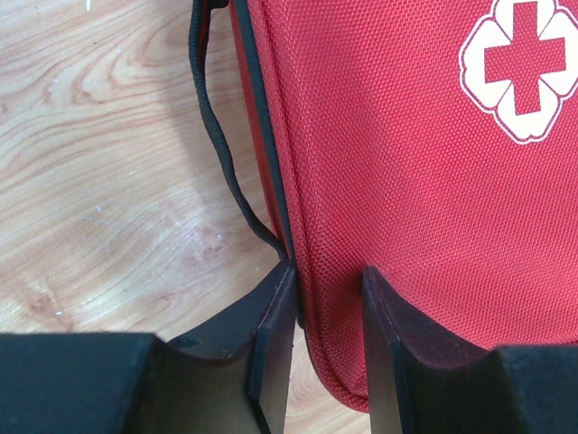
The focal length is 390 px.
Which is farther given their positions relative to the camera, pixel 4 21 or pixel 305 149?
pixel 4 21

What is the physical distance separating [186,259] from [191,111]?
0.080m

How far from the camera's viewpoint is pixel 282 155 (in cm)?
12.8

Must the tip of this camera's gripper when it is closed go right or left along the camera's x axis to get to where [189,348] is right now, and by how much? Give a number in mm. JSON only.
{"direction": "left", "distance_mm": 32}

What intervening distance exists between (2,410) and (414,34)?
0.144 meters

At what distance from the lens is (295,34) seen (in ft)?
0.401

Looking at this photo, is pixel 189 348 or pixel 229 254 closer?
pixel 189 348

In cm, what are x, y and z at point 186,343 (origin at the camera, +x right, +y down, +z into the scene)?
(-1.9, 2.4, 7.5)

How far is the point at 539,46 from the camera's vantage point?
0.144 m

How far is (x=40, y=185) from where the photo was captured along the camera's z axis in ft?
0.692

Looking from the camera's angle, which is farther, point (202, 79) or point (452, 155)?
point (202, 79)

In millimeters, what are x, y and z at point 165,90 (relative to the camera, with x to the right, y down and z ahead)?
(-65, -67, 214)

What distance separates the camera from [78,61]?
0.207 meters

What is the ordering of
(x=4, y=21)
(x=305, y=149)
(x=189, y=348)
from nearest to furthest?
(x=189, y=348) → (x=305, y=149) → (x=4, y=21)

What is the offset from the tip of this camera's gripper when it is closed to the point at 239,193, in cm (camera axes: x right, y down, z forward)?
(-4.2, -3.3, 7.4)

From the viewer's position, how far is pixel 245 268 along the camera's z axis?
22.8 centimetres

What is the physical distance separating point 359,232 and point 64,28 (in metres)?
0.182

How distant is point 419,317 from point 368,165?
6.2 centimetres

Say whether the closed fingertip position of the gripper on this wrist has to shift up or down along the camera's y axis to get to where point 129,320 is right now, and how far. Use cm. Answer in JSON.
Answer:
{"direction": "down", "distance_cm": 3.7}

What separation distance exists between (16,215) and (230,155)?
4.39 inches

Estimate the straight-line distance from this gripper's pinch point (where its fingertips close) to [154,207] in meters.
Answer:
0.114

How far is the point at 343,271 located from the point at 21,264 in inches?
6.90

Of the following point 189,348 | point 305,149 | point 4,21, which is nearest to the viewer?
point 189,348

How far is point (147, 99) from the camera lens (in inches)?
8.38

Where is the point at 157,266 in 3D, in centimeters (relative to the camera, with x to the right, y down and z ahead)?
(-7.2, 2.7, 22.2)

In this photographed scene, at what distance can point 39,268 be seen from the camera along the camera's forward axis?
215mm

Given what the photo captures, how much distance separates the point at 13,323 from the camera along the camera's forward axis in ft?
0.708
